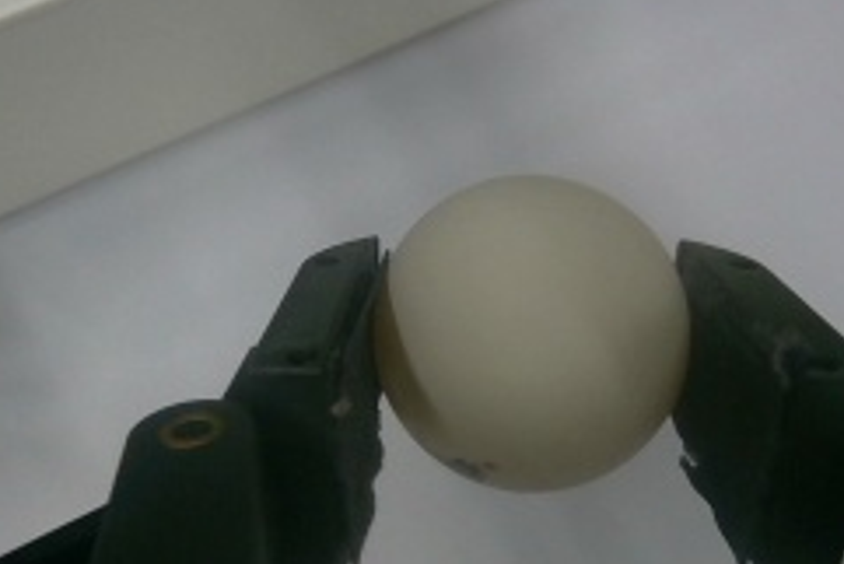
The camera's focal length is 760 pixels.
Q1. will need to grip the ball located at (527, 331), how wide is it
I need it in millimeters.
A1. About 35 mm.

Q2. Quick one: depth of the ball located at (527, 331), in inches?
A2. About 3.4 in.

